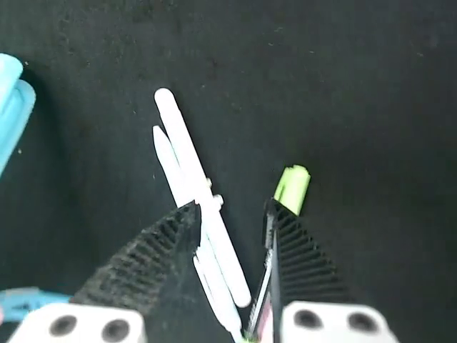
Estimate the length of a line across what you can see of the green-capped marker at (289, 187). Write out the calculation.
Physical span ≈ 1.8 cm
Edges: (277, 184), (305, 192)
Apparent span = √((305 − 277)² + (192 − 184)²) = 29 px
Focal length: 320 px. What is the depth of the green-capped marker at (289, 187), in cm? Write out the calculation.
Distance from the camera = focal length × physical span / apparent span = 320 × 1.8 / 29 = 19.9 cm
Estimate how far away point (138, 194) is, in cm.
20.9
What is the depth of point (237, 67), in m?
0.205
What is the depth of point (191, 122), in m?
0.207
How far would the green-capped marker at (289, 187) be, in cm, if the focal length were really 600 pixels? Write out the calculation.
Distance from the camera = focal length × physical span / apparent span = 600 × 1.8 / 29 = 37.2 cm
